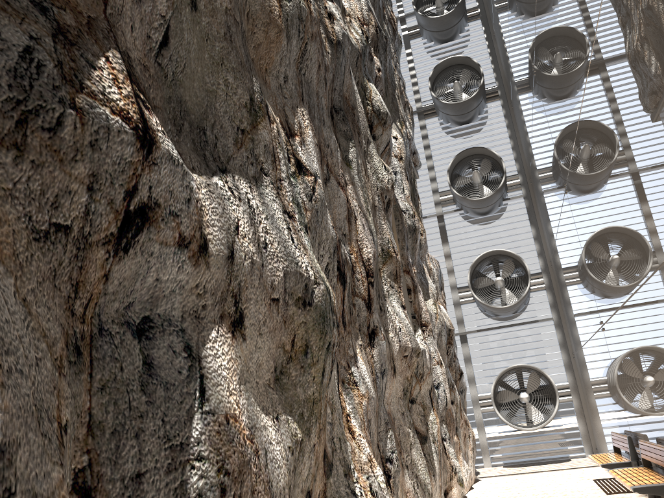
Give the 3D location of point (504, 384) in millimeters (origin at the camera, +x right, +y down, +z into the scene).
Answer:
(4624, 3649, 15446)

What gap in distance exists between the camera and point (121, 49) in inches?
98.5

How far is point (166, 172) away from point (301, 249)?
1.47 m

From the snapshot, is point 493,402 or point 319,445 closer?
point 319,445

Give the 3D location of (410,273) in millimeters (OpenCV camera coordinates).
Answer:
(1320, 411, 9714)

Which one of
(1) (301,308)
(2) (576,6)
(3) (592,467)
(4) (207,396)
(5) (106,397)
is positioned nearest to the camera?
(5) (106,397)

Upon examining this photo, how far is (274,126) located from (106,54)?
192cm

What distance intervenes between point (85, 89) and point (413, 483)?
575 cm

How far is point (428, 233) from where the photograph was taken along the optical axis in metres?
17.6

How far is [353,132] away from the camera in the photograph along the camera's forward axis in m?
7.43

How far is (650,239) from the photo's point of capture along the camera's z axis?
5702 mm

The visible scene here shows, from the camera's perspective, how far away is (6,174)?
1754 mm

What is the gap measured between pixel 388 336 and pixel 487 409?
10.2m

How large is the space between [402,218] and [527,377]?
6.96m

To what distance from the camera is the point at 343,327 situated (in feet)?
16.7

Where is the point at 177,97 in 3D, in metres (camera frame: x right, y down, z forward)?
(-0.85, -0.83, 3.15)

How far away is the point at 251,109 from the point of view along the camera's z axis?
12.6 ft

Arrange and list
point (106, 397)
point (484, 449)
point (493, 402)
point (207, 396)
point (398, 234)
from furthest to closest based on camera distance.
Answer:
point (484, 449) → point (493, 402) → point (398, 234) → point (207, 396) → point (106, 397)

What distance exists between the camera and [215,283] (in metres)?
2.80

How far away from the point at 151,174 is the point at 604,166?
620 cm

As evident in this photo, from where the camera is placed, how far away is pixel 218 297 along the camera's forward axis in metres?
2.81

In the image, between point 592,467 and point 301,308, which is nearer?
point 301,308

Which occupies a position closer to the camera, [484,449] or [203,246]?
[203,246]
